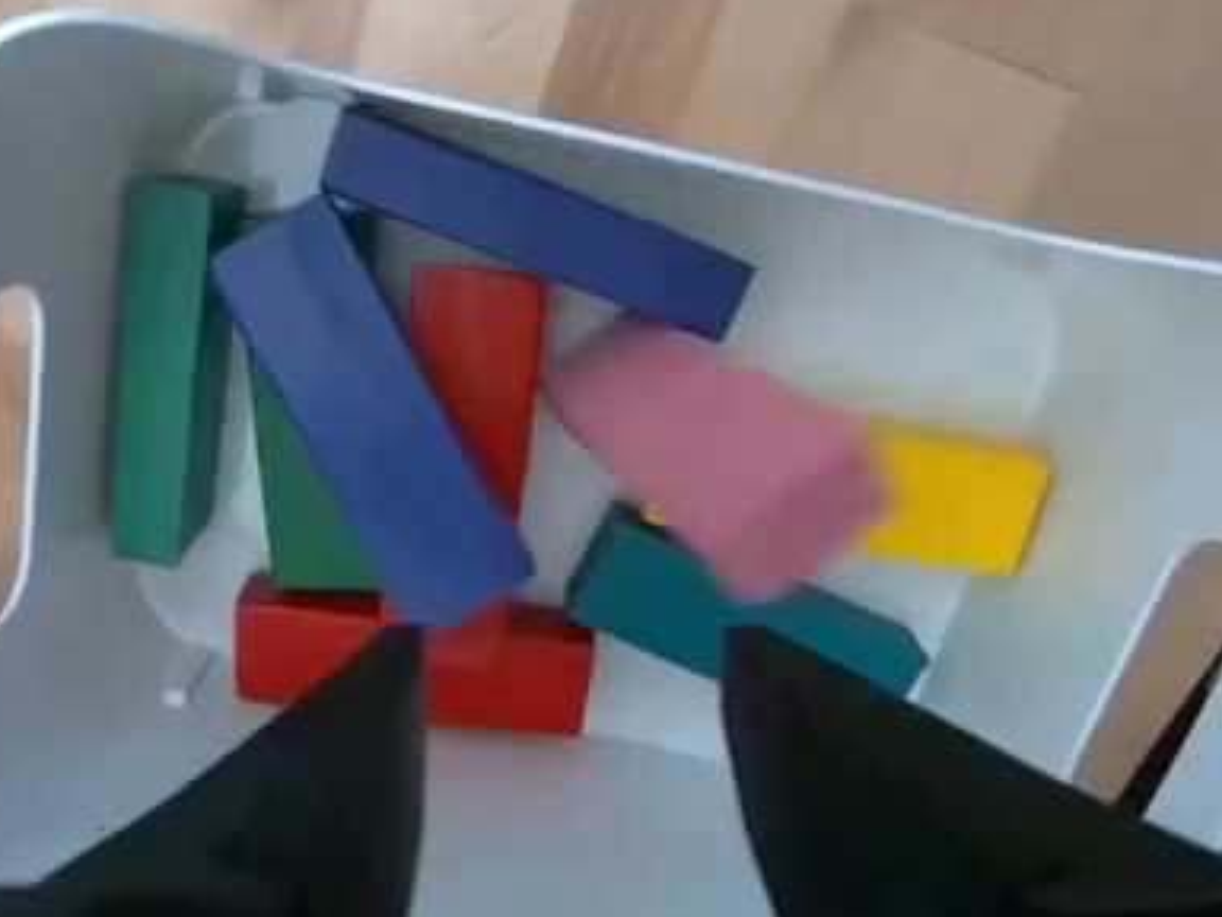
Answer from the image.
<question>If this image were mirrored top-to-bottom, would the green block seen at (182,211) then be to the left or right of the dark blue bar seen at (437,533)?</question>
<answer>left</answer>
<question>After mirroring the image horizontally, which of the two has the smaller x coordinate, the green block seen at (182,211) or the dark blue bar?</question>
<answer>the dark blue bar</answer>
